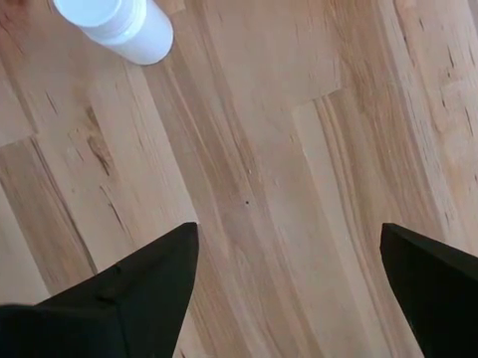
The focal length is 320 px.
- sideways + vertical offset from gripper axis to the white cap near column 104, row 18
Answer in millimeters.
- 87mm left, 75mm up.
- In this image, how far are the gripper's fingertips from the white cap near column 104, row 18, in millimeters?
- 138mm.
